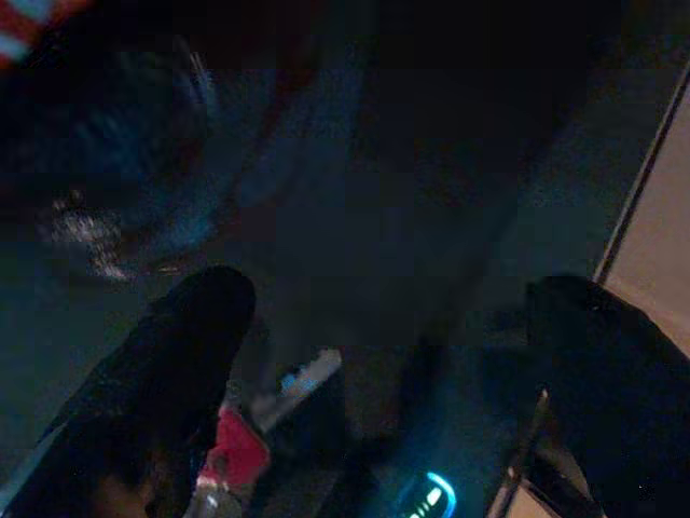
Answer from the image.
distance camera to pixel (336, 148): 7 in.
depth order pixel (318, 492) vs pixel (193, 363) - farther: Pixel (318, 492).
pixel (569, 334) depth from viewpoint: 3 in.
